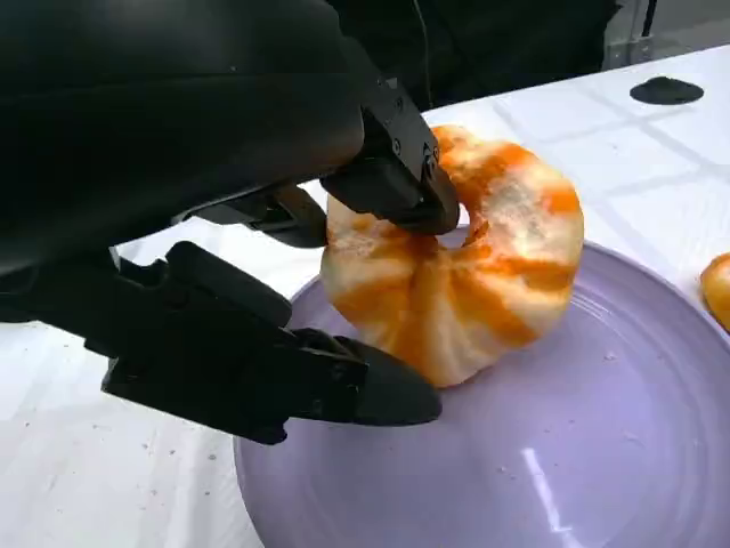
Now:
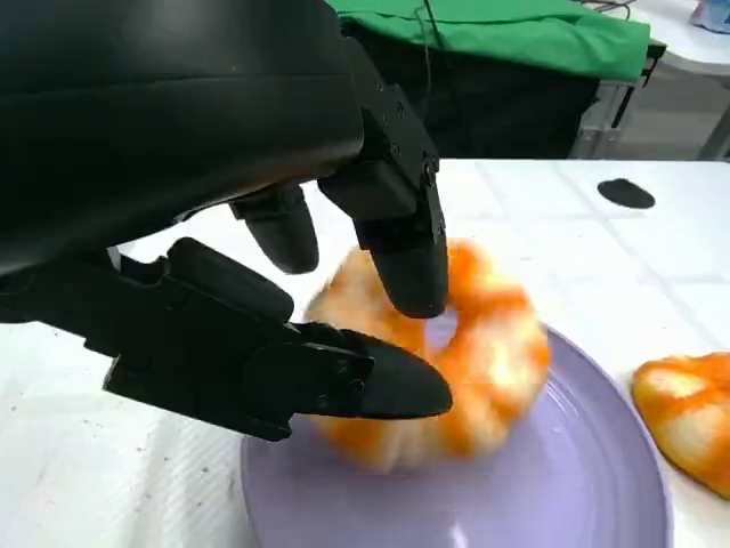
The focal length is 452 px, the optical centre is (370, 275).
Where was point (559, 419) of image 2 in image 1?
[612, 343]
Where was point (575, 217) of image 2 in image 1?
[606, 128]
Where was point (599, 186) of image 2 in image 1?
[632, 92]
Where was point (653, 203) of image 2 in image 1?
[701, 94]
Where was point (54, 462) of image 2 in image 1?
[63, 471]
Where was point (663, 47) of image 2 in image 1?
out of view
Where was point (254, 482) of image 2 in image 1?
[252, 460]
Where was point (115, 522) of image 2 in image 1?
[122, 523]
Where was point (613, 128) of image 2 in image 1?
[644, 37]
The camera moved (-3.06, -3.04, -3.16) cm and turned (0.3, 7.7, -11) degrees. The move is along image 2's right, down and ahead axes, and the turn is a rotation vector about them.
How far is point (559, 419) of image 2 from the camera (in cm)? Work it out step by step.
Same point in image 1: (612, 343)
Lens distortion: small
Without the rotation = (612, 343) rotated by (-0.3, -7.7, 11) degrees = (523, 378)
Parallax in y = 378 - 419 = -41 px
Pixels from centre = 378 - 275 = 103 px
Depth = (focal length · move down - pixels from centre · move ahead) / parallax = (452 · (-3.04) - 103 · (-3.16)) / (-41) = (-1374.08 - (-325.48)) / (-41) = -1048.6 / (-41) = 25.6 cm
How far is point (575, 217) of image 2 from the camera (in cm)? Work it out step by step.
Same point in image 1: (606, 128)
Lens distortion: small
Without the rotation = (606, 128) rotated by (-0.3, -7.7, 11) degrees = (555, 179)
Parallax in y = 179 - 217 = -38 px
Pixels from centre = 179 - 275 = -96 px
Depth = (focal length · move down - pixels from centre · move ahead) / parallax = (452 · (-3.04) - (-96) · (-3.16)) / (-38) = (-1374.08 - 303.36) / (-38) = -1677.44 / (-38) = 44.1 cm
